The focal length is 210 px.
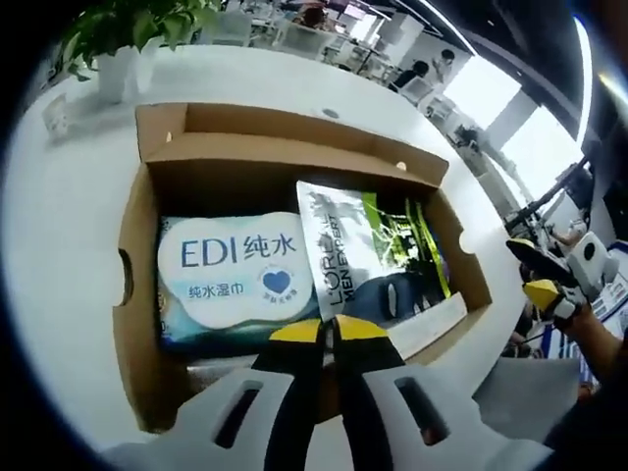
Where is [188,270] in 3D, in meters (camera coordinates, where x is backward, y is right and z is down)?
(-0.102, -0.079, 0.025)

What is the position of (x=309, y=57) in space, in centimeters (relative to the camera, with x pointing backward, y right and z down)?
(-160.9, -13.6, -174.2)

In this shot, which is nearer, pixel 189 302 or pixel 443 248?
pixel 189 302

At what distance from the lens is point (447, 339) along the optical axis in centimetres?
13.0

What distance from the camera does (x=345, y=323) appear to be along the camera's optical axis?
0.339 ft

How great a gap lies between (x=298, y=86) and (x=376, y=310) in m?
0.533

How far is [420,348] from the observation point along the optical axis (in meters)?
0.127

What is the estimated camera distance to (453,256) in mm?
200

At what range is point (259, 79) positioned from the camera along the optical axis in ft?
1.307

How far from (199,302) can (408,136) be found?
2.070 ft

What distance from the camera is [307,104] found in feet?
1.306

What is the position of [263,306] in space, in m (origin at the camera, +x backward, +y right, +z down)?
(-0.108, -0.034, 0.045)

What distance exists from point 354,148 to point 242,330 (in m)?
0.303

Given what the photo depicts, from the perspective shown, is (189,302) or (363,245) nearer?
(189,302)

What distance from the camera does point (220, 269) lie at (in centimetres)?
11.0

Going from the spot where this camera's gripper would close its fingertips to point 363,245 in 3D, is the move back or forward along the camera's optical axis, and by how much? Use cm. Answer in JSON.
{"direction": "forward", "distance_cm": 3.5}

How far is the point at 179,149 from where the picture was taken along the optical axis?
124mm

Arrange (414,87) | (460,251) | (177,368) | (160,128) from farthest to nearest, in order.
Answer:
(414,87), (460,251), (160,128), (177,368)

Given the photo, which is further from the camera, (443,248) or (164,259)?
(443,248)

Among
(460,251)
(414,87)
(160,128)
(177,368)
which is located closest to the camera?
(177,368)

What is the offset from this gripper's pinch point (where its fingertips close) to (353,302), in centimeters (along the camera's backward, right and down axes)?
(-0.5, 2.3, -0.1)

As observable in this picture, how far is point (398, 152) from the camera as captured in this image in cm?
28.2

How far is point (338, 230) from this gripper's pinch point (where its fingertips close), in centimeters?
5.8

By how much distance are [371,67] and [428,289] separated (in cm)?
468.0

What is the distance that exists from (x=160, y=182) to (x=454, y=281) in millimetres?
289

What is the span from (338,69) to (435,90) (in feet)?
8.698

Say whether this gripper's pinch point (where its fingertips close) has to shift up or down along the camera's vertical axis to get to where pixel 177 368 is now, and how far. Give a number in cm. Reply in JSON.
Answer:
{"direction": "down", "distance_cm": 4.5}
